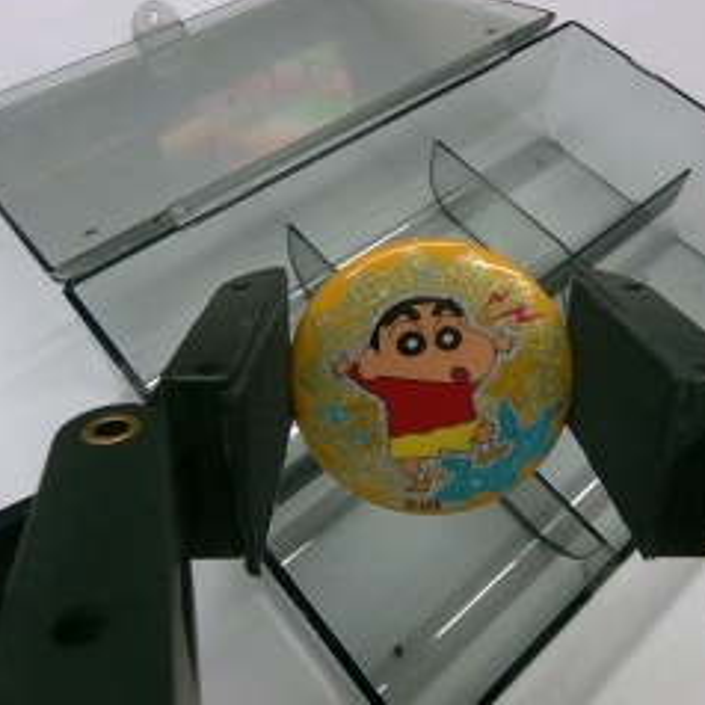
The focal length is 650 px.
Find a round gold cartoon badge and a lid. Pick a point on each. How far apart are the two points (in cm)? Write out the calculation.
Round gold cartoon badge: at (430, 371), depth ≈ 9.0 cm
Lid: at (131, 140), depth ≈ 23.1 cm
Gap across the image ≈ 12.5 cm
Depth gap = 23.1 − 9.0 = 14.1 cm
Distance = √(gap across the image² + depth gap²) = √(12.5² + 14.1²) = 18.8 cm
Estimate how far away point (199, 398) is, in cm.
7.2
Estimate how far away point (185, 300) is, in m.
0.20
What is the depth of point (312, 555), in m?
0.16
